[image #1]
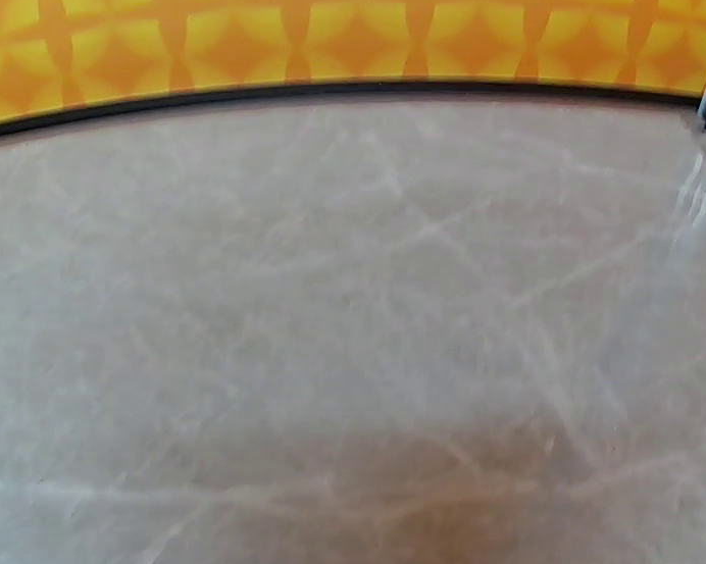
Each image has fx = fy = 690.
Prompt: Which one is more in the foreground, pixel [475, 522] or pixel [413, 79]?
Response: pixel [475, 522]

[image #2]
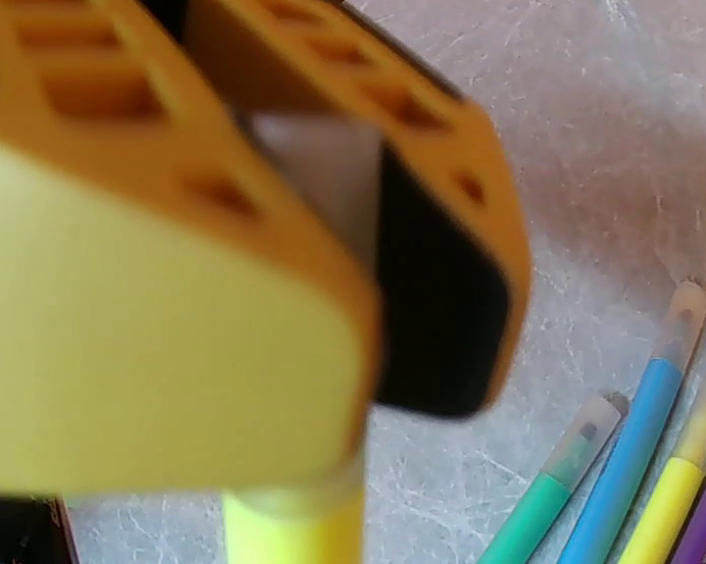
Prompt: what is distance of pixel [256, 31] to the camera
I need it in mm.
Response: around 79 mm

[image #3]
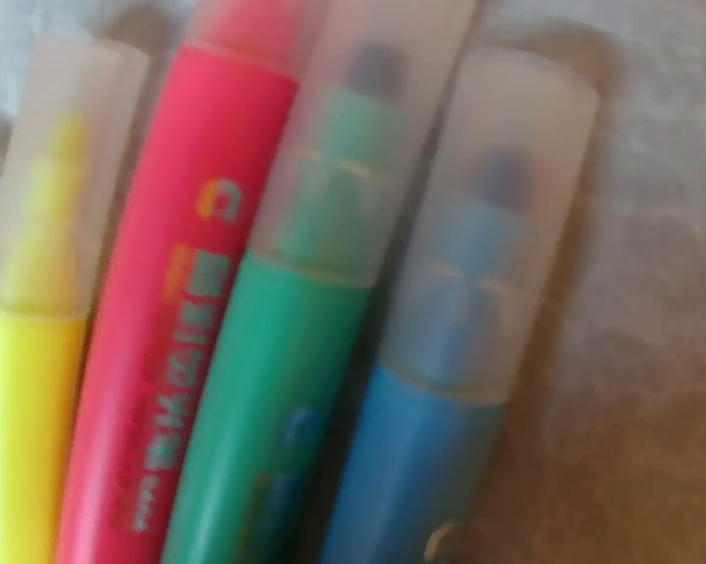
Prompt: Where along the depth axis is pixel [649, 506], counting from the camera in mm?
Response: around 77 mm

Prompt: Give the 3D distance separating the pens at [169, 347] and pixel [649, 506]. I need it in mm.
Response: around 62 mm

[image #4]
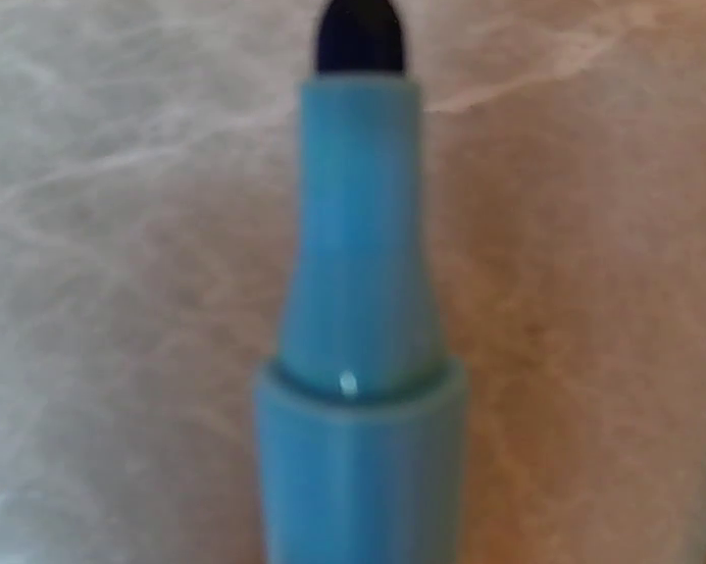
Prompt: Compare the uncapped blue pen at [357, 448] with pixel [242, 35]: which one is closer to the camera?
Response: the uncapped blue pen at [357, 448]

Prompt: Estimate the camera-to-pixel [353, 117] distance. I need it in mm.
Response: around 44 mm

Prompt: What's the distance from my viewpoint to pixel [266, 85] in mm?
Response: around 81 mm

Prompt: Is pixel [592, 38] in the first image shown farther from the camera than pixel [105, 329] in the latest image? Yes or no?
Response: yes

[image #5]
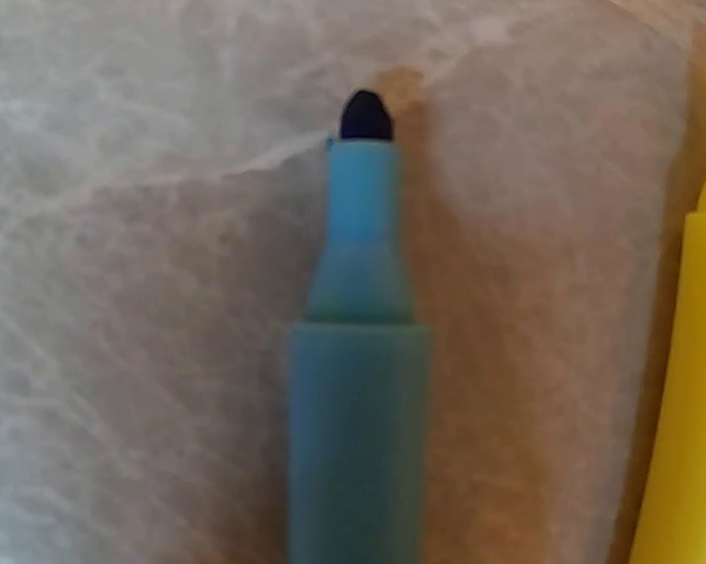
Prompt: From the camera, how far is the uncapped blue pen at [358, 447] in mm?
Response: around 68 mm

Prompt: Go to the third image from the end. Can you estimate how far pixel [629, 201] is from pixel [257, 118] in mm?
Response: around 44 mm

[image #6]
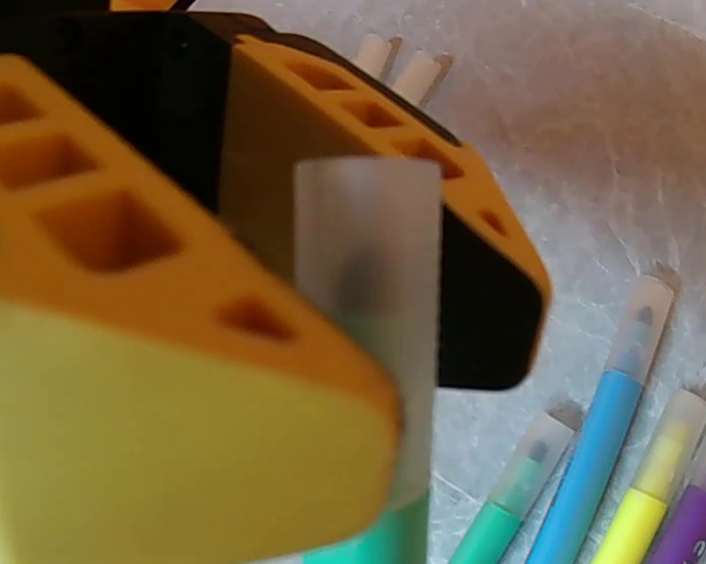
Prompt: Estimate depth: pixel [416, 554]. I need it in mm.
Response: around 70 mm

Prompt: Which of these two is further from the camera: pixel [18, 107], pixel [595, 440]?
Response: pixel [595, 440]

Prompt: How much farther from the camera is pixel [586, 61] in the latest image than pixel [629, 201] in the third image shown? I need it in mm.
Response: 214 mm

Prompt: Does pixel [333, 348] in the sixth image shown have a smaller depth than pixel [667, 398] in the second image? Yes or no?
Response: yes

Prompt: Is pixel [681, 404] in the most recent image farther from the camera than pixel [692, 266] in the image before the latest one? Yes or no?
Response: yes

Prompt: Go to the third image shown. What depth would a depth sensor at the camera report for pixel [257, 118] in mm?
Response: around 77 mm

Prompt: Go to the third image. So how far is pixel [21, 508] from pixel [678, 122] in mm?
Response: around 100 mm

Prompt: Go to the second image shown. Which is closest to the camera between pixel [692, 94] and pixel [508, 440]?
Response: pixel [508, 440]

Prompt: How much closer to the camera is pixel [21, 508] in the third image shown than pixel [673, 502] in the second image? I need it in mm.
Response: 121 mm

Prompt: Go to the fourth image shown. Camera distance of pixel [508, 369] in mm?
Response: around 86 mm

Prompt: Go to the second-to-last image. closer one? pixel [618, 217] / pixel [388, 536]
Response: pixel [388, 536]

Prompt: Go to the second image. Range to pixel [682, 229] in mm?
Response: around 278 mm

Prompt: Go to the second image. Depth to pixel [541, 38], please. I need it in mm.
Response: around 419 mm

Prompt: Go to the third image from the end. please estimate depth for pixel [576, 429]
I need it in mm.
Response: around 88 mm

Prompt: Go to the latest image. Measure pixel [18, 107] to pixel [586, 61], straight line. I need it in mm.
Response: around 276 mm

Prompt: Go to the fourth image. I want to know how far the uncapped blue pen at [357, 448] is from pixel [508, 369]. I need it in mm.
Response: around 49 mm

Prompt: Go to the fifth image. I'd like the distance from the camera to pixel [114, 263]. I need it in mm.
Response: around 77 mm

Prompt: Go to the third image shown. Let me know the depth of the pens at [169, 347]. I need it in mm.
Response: around 77 mm

